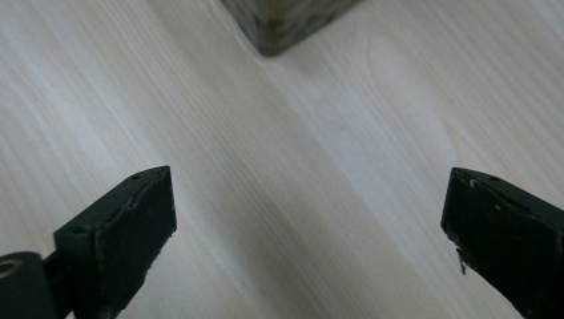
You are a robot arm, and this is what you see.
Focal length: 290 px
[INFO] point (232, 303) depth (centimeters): 14.5
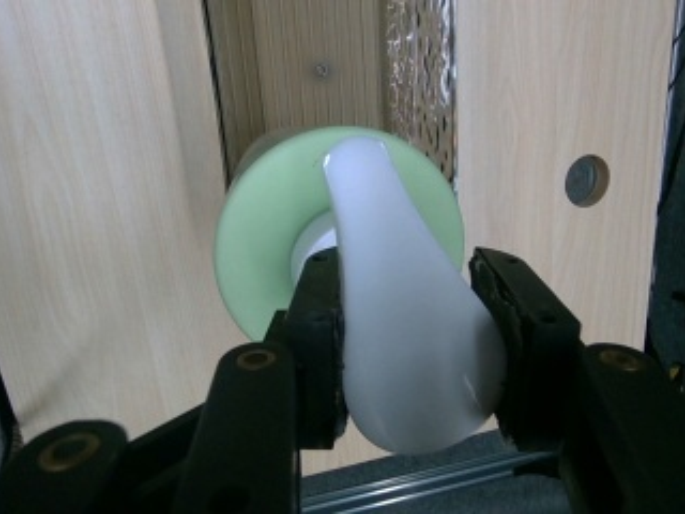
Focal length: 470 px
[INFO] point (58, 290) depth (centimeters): 36.3
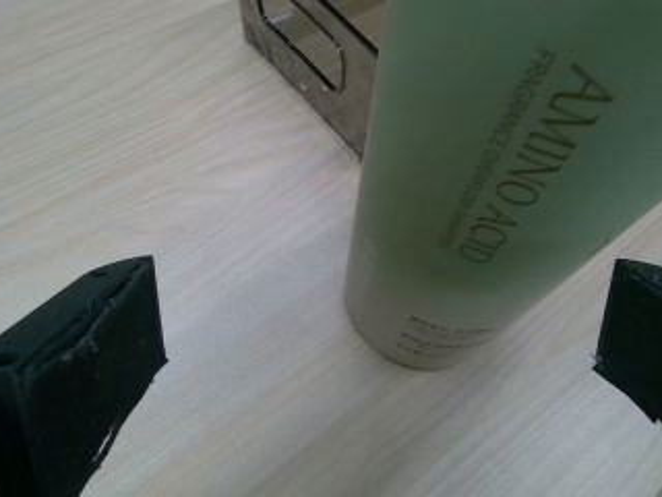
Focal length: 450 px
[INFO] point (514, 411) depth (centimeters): 20.3
